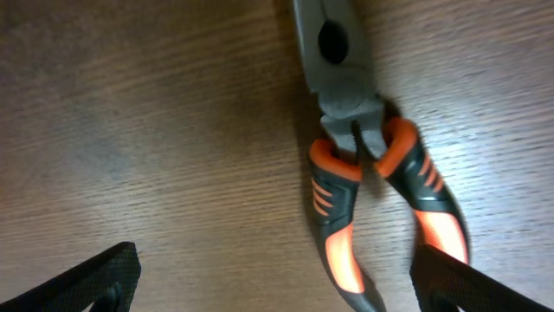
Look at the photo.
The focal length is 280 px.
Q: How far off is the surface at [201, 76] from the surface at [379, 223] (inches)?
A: 3.6 inches
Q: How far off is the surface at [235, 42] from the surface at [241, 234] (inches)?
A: 3.2 inches
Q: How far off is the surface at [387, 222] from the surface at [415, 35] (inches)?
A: 2.8 inches
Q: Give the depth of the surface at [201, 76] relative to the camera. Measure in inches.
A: 3.8 inches
